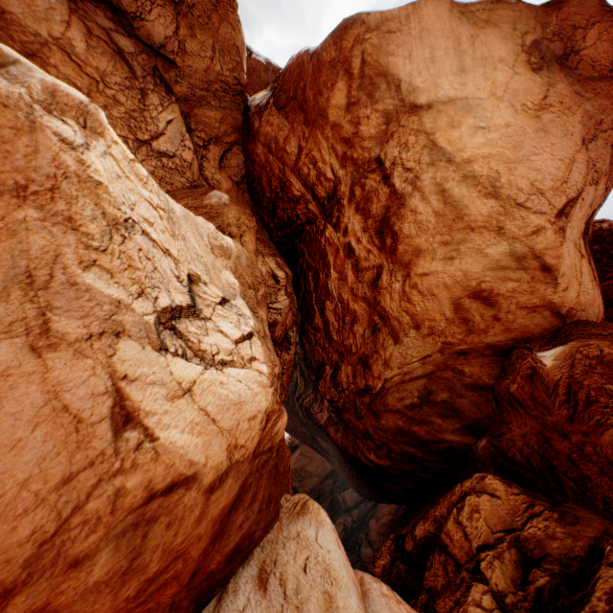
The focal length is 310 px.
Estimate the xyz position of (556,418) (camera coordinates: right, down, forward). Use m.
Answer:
(8.99, 4.02, 11.05)

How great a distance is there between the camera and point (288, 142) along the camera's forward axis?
1647cm

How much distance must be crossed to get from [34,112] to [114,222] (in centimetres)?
162

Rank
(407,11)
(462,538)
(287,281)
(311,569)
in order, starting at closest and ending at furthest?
1. (311,569)
2. (462,538)
3. (407,11)
4. (287,281)

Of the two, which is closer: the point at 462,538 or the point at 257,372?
the point at 257,372

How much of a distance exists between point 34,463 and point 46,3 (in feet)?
51.6

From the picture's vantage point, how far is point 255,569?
618cm

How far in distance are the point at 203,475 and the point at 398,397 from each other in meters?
10.6

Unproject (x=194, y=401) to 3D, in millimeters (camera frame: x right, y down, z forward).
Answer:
(-1977, 1688, 5430)

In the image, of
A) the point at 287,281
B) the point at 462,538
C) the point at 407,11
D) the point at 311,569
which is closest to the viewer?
the point at 311,569

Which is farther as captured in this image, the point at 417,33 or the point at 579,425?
the point at 417,33

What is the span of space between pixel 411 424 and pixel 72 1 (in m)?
22.3

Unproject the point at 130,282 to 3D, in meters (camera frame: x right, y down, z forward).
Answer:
(-2.89, -0.40, 5.04)

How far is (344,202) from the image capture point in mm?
14789

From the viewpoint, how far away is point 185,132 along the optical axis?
49.9ft

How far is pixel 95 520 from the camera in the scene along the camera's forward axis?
13.3 ft

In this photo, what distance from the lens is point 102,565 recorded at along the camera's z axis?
416 centimetres

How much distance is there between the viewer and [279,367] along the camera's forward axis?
8.67 metres

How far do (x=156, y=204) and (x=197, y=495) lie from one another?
587 cm

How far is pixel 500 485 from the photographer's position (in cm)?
1056

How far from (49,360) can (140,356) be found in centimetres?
119

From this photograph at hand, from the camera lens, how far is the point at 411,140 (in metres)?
11.9

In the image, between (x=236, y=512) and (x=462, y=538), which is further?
(x=462, y=538)
